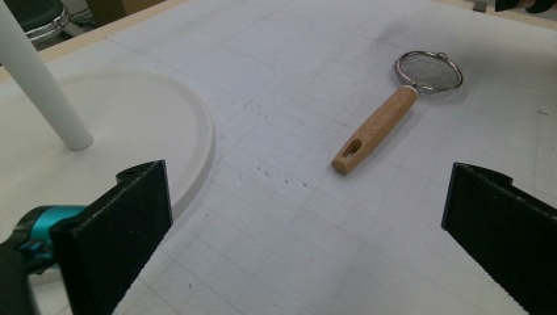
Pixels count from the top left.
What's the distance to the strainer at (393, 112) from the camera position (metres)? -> 0.250 m from the camera.
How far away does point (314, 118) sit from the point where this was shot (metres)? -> Close to 0.270 m.
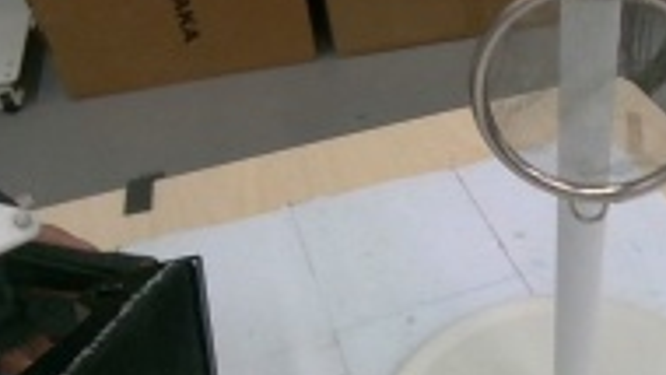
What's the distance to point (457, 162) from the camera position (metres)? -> 0.621 m from the camera.
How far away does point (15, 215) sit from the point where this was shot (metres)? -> Close to 0.286 m.
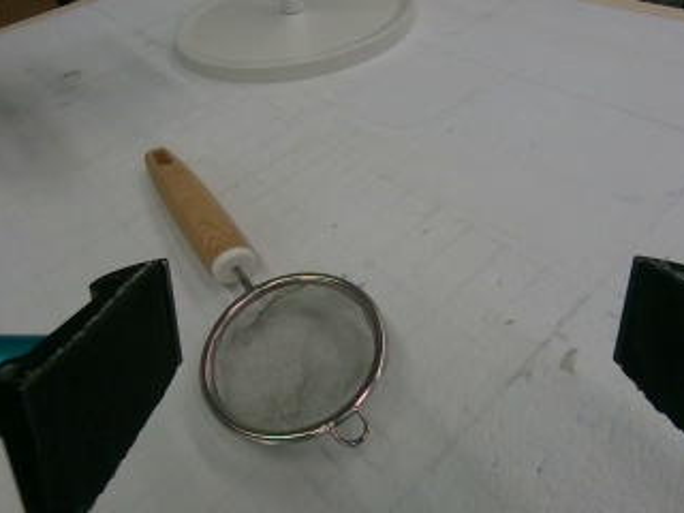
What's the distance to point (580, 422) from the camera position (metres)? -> 0.151 m from the camera.
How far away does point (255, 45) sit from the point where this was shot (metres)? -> Close to 0.362 m.
